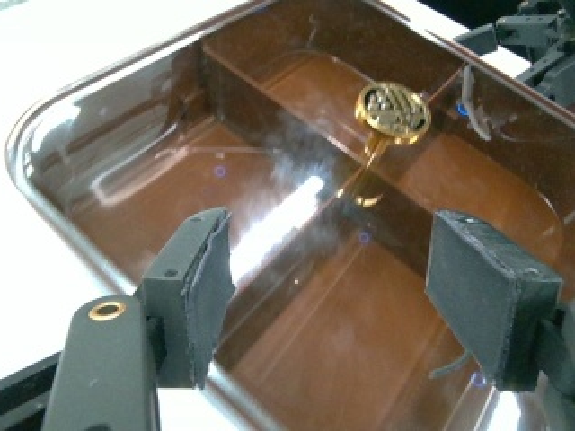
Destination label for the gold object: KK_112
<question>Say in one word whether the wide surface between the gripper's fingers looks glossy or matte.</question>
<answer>Glossy</answer>
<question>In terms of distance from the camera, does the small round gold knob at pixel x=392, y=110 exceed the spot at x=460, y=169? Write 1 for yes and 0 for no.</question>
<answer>0</answer>
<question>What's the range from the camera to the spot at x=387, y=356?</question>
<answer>The camera is 0.200 m from the spot at x=387, y=356.</answer>
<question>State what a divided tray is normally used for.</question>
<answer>A divided tray is normally used to hold items and keep them sorted in separate sections.</answer>
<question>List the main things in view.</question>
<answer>A brown divided tray, a round gold-coloured object with a raised design, and dark robot gripper fingers are in view.</answer>
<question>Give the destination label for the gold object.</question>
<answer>The destination label for the gold object is KK_112.</answer>
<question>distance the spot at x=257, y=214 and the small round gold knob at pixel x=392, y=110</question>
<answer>About 0.101 m.</answer>
